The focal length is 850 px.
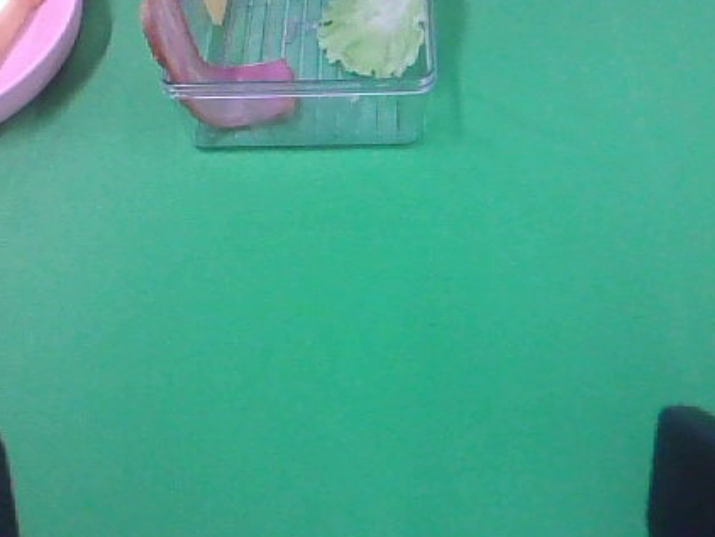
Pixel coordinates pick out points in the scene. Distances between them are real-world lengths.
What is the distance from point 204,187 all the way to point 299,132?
5.6 centimetres

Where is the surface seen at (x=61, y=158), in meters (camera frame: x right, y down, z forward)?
(-0.157, -0.058, 0.443)

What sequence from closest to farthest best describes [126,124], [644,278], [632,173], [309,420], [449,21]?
[309,420]
[644,278]
[632,173]
[126,124]
[449,21]

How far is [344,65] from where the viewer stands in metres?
0.470

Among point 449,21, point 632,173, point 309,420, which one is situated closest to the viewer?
point 309,420

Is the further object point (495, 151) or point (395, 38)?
point (395, 38)

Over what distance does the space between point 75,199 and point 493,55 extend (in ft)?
0.787

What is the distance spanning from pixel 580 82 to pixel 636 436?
20.2 cm

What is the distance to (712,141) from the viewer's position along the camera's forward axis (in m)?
0.434

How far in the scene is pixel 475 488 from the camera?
13.33 inches

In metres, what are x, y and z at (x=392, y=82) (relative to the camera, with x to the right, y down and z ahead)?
(0.016, -0.089, 0.403)

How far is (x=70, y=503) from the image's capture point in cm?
34.0

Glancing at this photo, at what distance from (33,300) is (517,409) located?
0.743ft

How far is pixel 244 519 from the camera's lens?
335 mm

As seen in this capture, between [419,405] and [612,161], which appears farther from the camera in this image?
[612,161]

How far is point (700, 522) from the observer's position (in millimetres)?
109

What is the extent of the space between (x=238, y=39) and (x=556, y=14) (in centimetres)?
18.4

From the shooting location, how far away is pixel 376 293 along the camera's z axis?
0.390m

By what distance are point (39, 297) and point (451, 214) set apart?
201mm

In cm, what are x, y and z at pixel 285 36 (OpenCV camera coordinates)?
(-4.2, -13.5, 48.9)

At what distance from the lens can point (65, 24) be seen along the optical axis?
1.506 ft

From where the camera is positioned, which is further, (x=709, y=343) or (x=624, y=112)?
(x=624, y=112)

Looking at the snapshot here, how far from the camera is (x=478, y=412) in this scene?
35.6 centimetres
